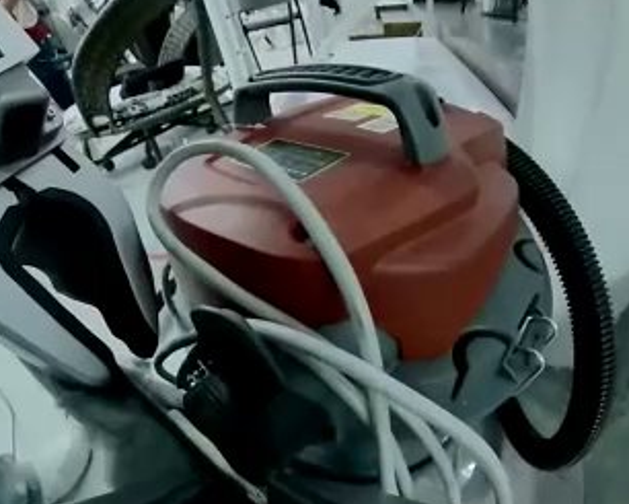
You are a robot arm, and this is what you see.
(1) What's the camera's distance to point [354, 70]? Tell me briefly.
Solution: The z-distance from the camera to point [354, 70] is 6.5 in.
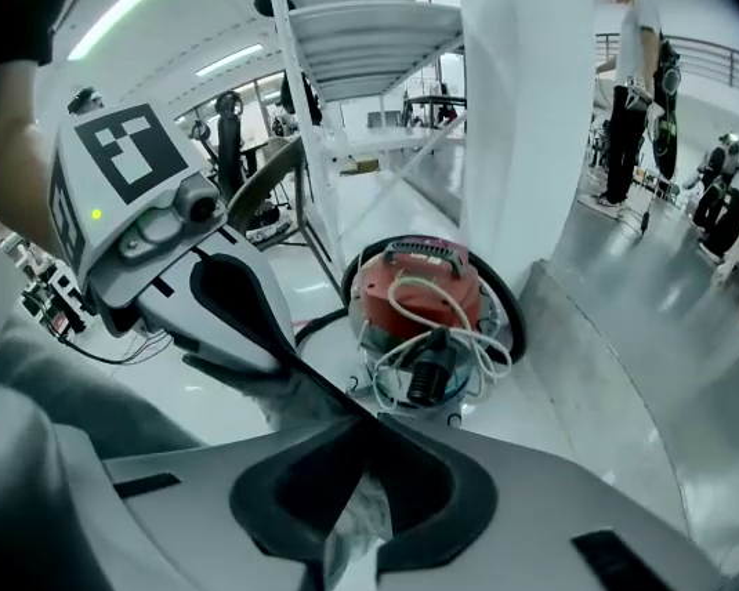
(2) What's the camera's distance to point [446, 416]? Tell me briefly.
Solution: The z-distance from the camera to point [446, 416] is 19.5 in.
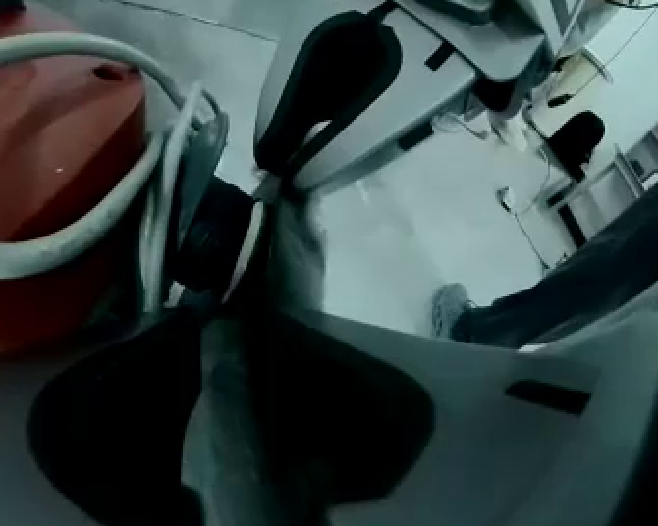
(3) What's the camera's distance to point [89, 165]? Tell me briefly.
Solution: The z-distance from the camera to point [89, 165] is 2.3 in.
